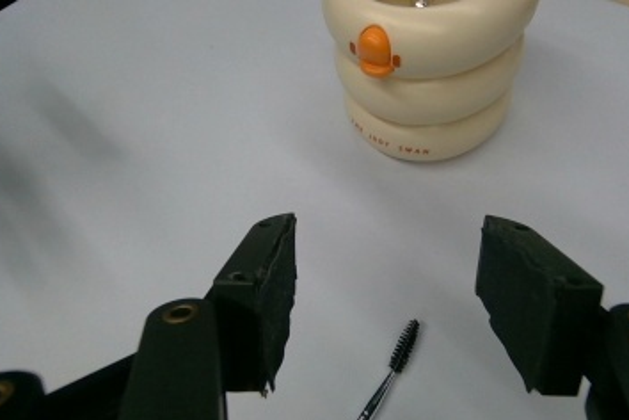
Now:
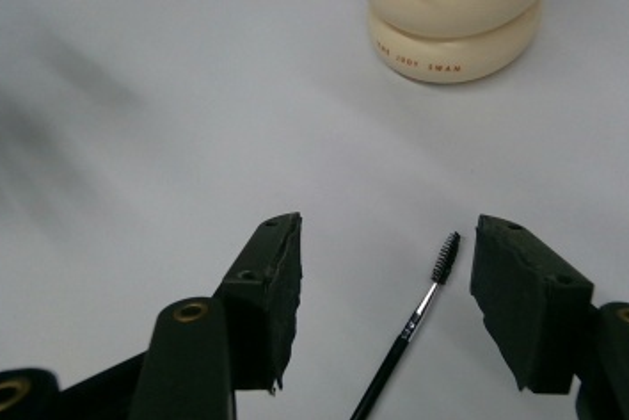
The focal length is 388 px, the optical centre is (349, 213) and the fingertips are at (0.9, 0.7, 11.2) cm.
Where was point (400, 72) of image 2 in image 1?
[376, 147]
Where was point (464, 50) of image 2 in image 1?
[436, 134]
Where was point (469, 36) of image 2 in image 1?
[441, 123]
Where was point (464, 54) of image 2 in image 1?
[435, 137]
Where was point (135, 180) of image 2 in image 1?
[113, 238]
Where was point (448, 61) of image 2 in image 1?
[418, 144]
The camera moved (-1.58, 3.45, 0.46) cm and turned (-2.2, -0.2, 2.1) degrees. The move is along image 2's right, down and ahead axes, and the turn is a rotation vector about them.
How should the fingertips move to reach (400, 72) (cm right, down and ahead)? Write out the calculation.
Match in image 1: (376, 147)
Lens distortion: small
Without the rotation = (376, 147) rotated by (2.2, 0.2, -2.1) degrees = (375, 131)
Disparity in y = 131 − 72 = 59 px
Pixels from centre = 131 − 213 = -82 px
Depth = (focal length × move down − pixels from centre × move ahead) / disparity = (388 × 3.45 − (-82) × 0.46) / 59 = (1338.6 − (-37.72)) / 59 = 1376.32 / 59 = 23.3 cm
Right of the camera = (x − centre x) × depth / focal length = (400 − 349) × 23.3 / 388 = 3.1 cm
Down from the camera = (y − centre y) × depth / focal length = (72 − 213) × 23.3 / 388 = -8.5 cm
From the fingertips = (right, down, depth) − fingertips = (3.1, -8.5, 23.3) − (0.9, 0.7, 11.2) = (2.2, -9.2, 12.1) cm
If I closed now, would that point be between the fingertips? no
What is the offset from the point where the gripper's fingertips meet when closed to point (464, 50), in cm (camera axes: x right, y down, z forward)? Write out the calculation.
Match in image 1: (436, 134)
Lens distortion: small
Without the rotation = (436, 134) rotated by (2.2, 0.2, -2.1) degrees = (435, 115)
Disparity in y = 115 − 50 = 65 px
Pixels from centre = 115 − 213 = -98 px
Depth = (focal length × move down − pixels from centre × move ahead) / disparity = (388 × 3.45 − (-98) × 0.46) / 65 = (1338.6 − (-45.08)) / 65 = 1383.68 / 65 = 21.3 cm
Right of the camera = (x − centre x) × depth / focal length = (464 − 349) × 21.3 / 388 = 6.3 cm
Down from the camera = (y − centre y) × depth / focal length = (50 − 213) × 21.3 / 388 = -8.9 cm
From the fingertips = (right, down, depth) − fingertips = (6.3, -8.9, 21.3) − (0.9, 0.7, 11.2) = (5.4, -9.6, 10.1) cm
If I closed now, would that point be between the fingertips? no
